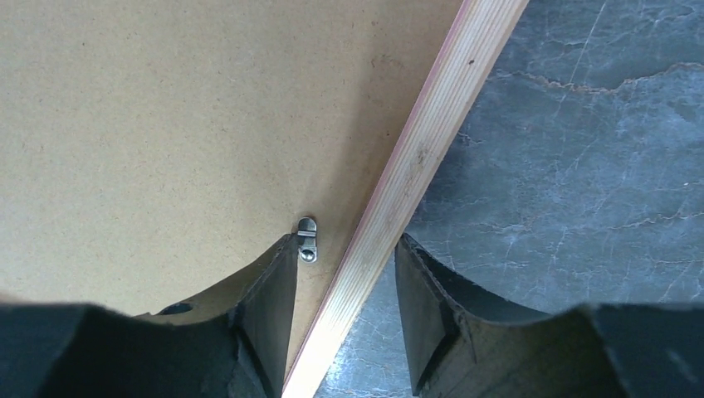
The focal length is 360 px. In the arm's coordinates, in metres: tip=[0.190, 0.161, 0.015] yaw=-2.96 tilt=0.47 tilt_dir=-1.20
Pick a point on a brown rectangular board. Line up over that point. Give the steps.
Brown rectangular board: at (487, 16)
Where the gripper would land: (346, 240)
Error right in the image: about 0.044 m
Error up in the image: about 0.083 m
Image right, in the arm's axes = (cos(yaw), sin(yaw)) = (cos(-2.96), sin(-2.96)) = (-0.984, -0.181)
Image up, in the arm's axes = (-sin(yaw), cos(yaw)) = (0.181, -0.984)
Move = error right * image right + error up * image up = 0.044 * (-0.984, -0.181) + 0.083 * (0.181, -0.984) = (-0.028, -0.090) m
Target = tip + move = (0.190, 0.161) + (-0.028, -0.090) = (0.162, 0.071) m
Distance to move = sqrt((-0.028)^2 + (-0.090)^2) = 0.094 m
Lined up before moving (within 0.02 m)? 0.094 >= 0.02, so no
